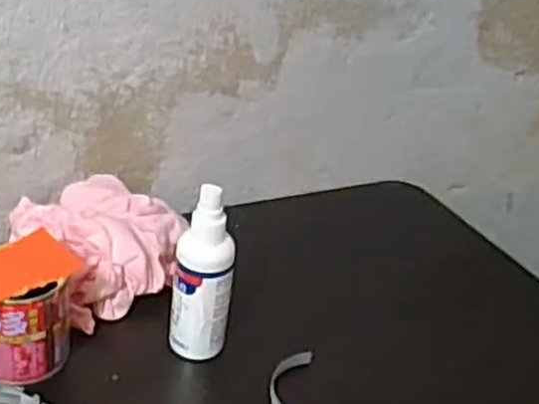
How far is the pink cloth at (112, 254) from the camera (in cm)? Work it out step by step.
Endpoints: (23, 196), (113, 321)
Actual size ≈ 12.1 cm
Size in the image = √((113 - 23)² + (321 - 196)²) = 154 px
Focal length ≈ 780 px
Depth = focal length × actual size / size in the image = 780 × 12.1 / 154 = 61.3 cm
